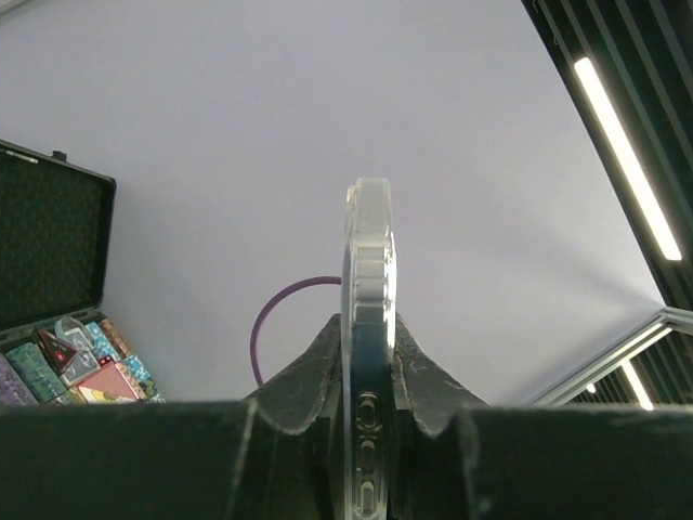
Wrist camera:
Between point 632,397 and point 492,152, the nearer to the camera turns out to be point 492,152.
From the lens, point 332,48 is about 31 inches away.
Between point 578,128 and point 156,472, the one more in the foreground is point 156,472.
